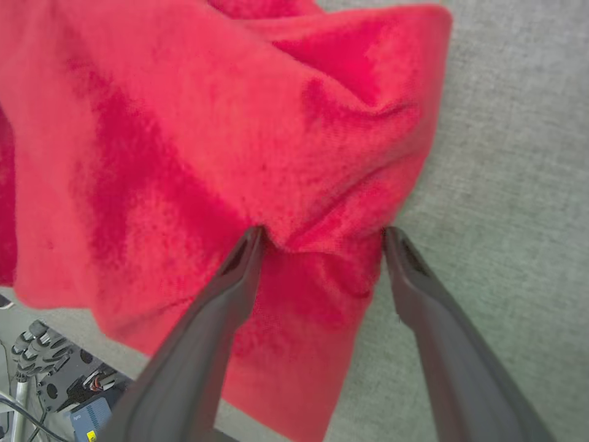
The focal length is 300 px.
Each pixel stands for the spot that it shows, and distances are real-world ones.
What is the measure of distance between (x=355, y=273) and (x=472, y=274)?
0.136 ft

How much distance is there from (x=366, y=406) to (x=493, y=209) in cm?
9.4

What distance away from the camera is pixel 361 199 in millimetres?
106

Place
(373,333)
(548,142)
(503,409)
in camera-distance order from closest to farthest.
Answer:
1. (503,409)
2. (548,142)
3. (373,333)

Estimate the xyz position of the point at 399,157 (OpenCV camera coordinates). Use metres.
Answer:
(0.036, -0.022, 0.100)

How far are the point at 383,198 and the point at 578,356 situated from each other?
0.285 ft

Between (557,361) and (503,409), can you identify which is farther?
(557,361)

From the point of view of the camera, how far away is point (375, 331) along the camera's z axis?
0.381ft

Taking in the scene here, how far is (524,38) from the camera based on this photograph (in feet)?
0.290

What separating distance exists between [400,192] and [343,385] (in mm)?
85

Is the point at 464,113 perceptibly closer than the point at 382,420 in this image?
Yes

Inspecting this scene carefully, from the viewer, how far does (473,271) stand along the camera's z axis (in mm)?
100

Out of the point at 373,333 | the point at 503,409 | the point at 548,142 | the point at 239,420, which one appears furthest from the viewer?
the point at 239,420

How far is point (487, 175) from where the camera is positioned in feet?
0.314

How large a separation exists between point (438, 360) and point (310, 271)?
0.063m

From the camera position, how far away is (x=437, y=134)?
3.93 inches

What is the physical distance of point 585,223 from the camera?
0.286ft

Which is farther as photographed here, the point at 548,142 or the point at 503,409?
the point at 548,142

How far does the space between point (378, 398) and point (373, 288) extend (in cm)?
4.7

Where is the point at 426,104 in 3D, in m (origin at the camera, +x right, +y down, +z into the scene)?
(0.042, -0.037, 0.092)

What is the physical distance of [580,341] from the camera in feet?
0.299

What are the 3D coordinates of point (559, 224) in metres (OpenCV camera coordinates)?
(0.087, 0.001, 0.090)

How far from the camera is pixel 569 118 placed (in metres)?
0.086
